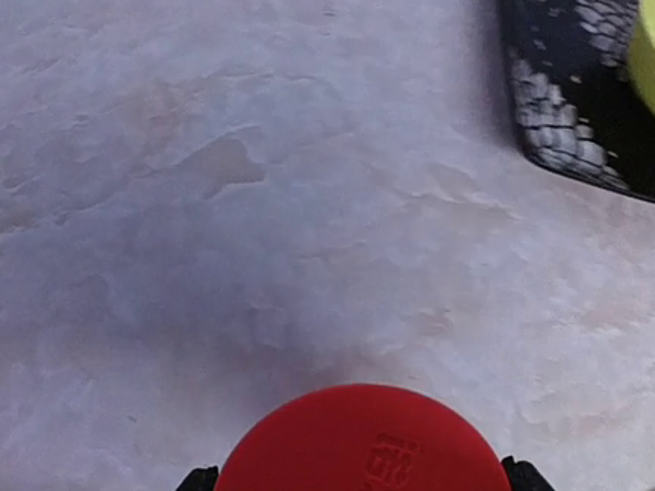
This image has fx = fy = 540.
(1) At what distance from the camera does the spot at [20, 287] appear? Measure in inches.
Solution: 8.5 inches
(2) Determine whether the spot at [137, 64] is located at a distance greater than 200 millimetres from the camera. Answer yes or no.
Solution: yes
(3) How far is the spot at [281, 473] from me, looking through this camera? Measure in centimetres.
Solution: 7.9 centimetres
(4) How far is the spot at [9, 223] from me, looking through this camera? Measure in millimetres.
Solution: 224 millimetres
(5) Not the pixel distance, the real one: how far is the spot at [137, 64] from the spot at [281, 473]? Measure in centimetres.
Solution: 24.1 centimetres
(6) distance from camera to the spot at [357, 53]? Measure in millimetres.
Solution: 277 millimetres
